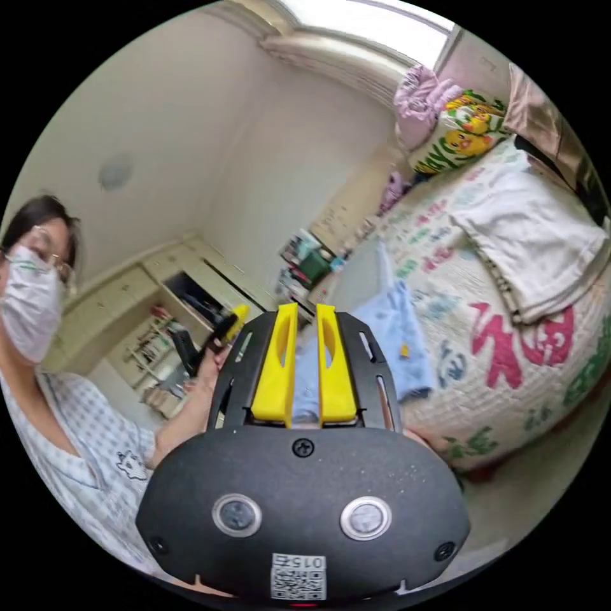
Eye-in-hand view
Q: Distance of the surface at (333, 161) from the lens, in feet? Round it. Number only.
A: 7
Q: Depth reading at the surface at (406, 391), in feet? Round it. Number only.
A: 1
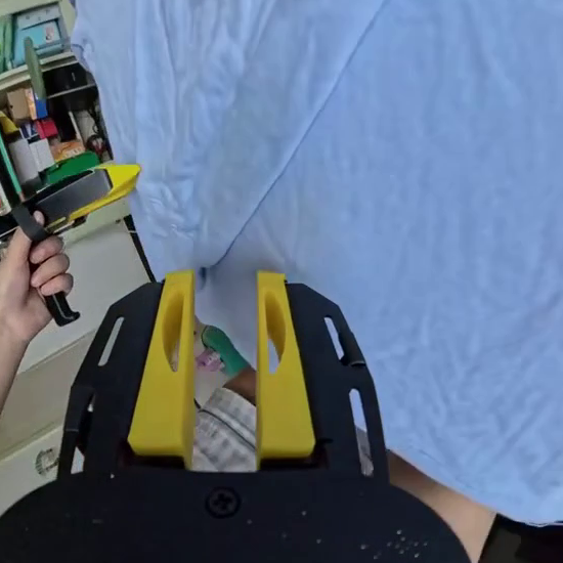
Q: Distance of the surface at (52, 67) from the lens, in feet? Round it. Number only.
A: 4
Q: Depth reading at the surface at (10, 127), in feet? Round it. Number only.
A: 5
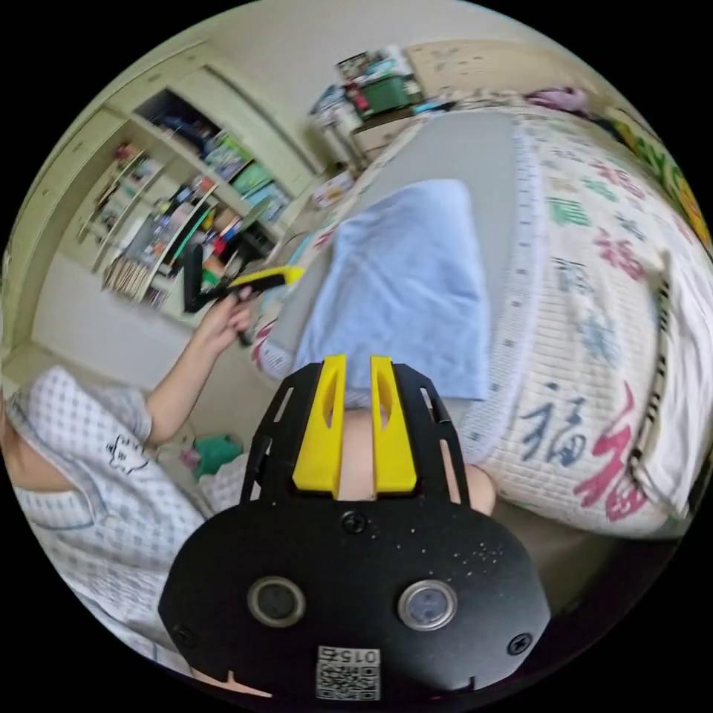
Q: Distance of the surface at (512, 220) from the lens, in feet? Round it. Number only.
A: 1
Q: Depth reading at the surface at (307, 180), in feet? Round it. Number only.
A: 7
